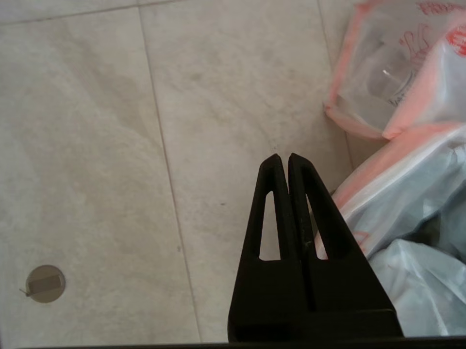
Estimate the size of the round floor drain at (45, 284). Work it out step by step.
Actual size ≈ 6.3 cm
Opposite edges: (25, 284), (64, 284)
Size in pixels = 64 - 25 = 39 px
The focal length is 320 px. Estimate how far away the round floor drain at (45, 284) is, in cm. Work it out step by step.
Distance = focal length * actual size / size in pixels = 320 * 6.3 / 39 = 51.7 cm
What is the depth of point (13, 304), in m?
0.510
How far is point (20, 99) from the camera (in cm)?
52.8
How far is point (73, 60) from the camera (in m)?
0.536
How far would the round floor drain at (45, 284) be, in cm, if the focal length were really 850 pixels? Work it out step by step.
Distance = focal length * actual size / size in pixels = 850 * 6.3 / 39 = 137.3 cm
